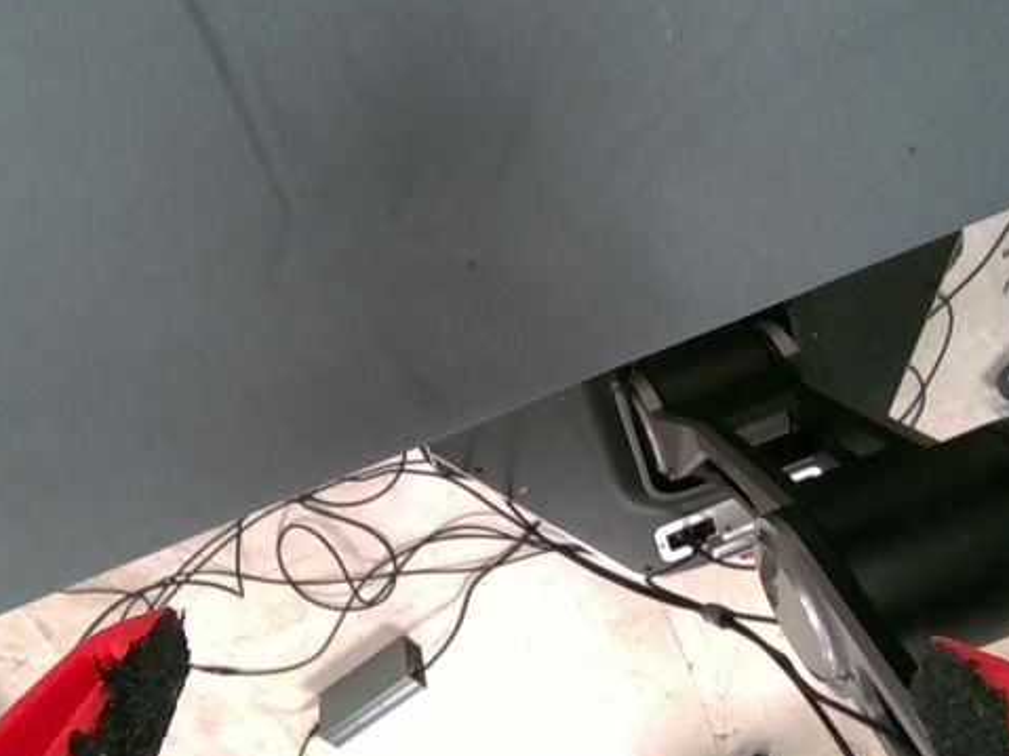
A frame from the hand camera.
To pick up the small grey box, how wide is it across? Report lengths in feet. Number only. Answer: 0.3
what is distance of the small grey box to the camera
Report lengths in feet. Number only. Answer: 4.7
